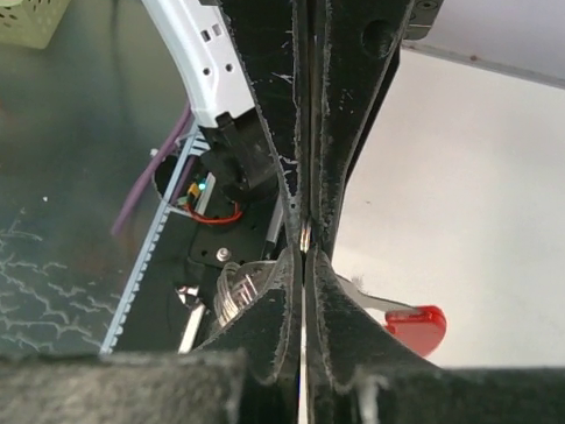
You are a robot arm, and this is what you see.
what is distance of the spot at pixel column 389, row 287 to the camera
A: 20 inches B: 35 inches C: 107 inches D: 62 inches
A
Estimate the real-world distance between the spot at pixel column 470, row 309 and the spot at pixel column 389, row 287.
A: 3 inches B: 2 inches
A
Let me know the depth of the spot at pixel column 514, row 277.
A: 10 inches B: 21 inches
B
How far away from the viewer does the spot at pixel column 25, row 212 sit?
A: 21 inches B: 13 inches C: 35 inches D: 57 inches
A
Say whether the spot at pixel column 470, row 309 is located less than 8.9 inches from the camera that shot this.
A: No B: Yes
A
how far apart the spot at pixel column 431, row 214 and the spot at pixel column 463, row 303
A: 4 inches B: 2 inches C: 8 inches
A
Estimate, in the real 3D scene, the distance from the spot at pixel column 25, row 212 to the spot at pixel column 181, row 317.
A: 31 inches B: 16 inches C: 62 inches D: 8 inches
D
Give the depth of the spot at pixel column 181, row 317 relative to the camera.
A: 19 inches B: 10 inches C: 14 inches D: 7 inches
A
